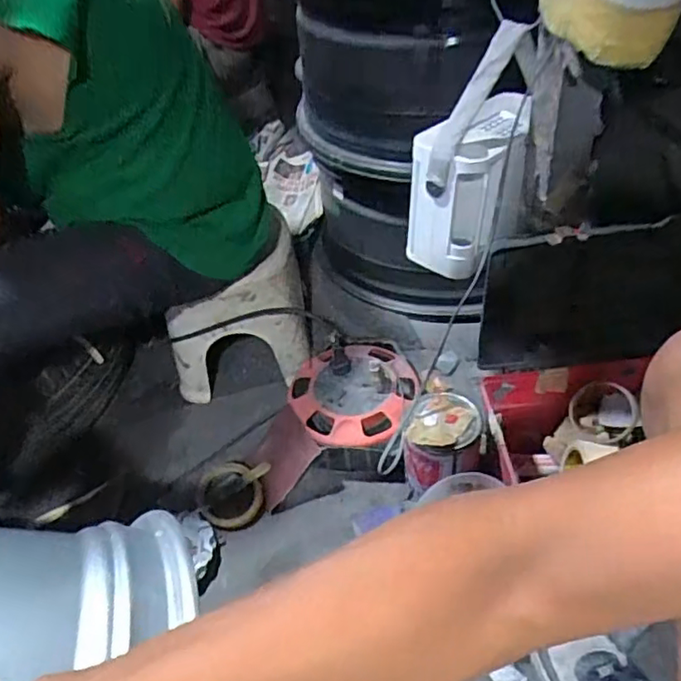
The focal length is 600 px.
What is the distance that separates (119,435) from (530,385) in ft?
2.113

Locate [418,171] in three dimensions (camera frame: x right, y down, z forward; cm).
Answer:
(8.7, -18.9, 67.6)

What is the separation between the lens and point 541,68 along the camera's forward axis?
0.611 meters

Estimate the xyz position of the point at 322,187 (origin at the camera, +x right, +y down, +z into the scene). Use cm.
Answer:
(-3.6, -29.6, 117.0)

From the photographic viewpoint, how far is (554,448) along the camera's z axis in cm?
84.7

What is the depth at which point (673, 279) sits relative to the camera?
0.738m

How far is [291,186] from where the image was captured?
4.145ft

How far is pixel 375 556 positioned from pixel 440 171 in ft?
1.596

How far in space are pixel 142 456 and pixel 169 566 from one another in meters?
0.569

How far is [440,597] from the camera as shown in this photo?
26.9 cm

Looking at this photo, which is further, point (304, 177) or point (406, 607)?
point (304, 177)

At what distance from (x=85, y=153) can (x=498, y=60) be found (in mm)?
472

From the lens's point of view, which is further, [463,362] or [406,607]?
[463,362]

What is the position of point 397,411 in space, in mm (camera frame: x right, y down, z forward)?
(83, 104, 867)

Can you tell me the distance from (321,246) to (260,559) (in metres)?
0.606

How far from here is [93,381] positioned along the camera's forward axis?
3.111ft

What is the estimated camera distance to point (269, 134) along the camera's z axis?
1363mm

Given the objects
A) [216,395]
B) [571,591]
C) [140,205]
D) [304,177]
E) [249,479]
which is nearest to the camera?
[571,591]

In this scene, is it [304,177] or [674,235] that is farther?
[304,177]

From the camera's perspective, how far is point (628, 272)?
0.723 meters

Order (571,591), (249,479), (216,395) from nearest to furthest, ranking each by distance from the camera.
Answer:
(571,591)
(249,479)
(216,395)

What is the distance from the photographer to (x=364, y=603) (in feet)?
0.880

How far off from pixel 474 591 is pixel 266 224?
71.6 cm
